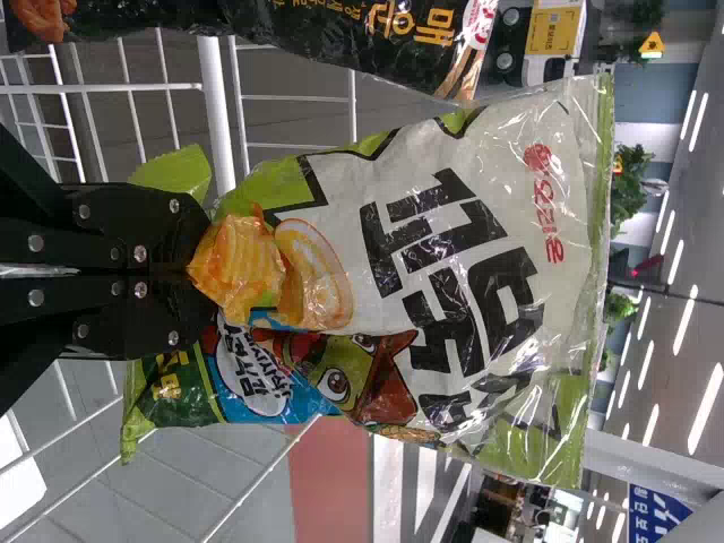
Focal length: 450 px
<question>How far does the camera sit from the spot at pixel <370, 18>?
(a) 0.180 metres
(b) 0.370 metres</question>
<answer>(a) 0.180 metres</answer>
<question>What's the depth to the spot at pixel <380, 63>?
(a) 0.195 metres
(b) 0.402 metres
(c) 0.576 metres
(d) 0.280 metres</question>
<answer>(a) 0.195 metres</answer>
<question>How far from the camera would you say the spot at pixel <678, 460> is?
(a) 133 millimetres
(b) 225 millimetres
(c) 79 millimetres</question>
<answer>(b) 225 millimetres</answer>
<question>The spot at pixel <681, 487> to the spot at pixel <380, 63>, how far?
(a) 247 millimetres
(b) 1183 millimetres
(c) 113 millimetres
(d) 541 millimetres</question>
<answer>(a) 247 millimetres</answer>
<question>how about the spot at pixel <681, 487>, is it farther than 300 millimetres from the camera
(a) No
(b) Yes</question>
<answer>(a) No</answer>
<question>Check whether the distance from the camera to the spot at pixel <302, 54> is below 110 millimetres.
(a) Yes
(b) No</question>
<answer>(b) No</answer>
